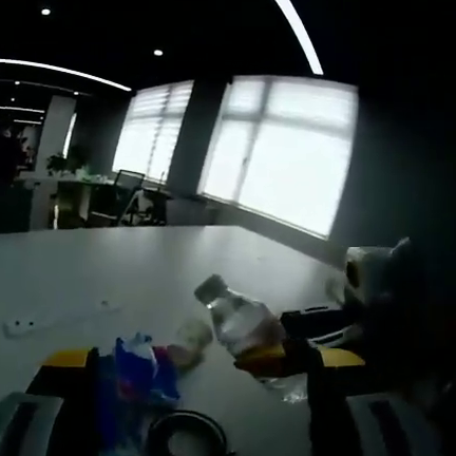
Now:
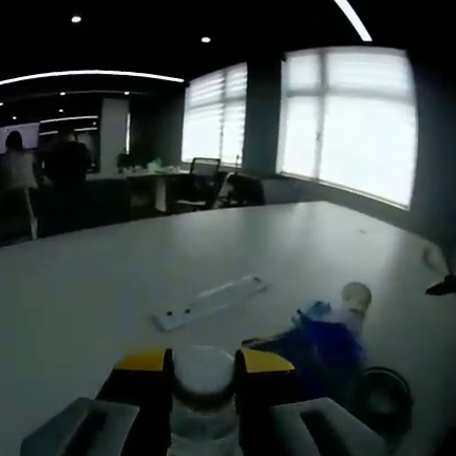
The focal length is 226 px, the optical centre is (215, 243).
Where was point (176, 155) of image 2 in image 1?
[108, 164]
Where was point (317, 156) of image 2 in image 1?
[240, 181]
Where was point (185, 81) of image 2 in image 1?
[132, 90]
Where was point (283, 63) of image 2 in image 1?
[228, 86]
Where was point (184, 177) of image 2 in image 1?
[107, 188]
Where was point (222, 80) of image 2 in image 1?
[166, 95]
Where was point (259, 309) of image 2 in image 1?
[91, 332]
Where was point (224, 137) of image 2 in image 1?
[155, 152]
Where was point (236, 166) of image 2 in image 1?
[160, 182]
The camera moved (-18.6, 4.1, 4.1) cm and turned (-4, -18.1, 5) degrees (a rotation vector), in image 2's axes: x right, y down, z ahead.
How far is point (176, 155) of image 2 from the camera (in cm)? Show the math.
Match in image 1: (108, 164)
Lens distortion: too large to triangulate
Estimated depth: about 440.6 cm
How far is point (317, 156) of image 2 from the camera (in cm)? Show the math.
Match in image 1: (240, 181)
Lens distortion: too large to triangulate
Estimated depth: about 234.8 cm
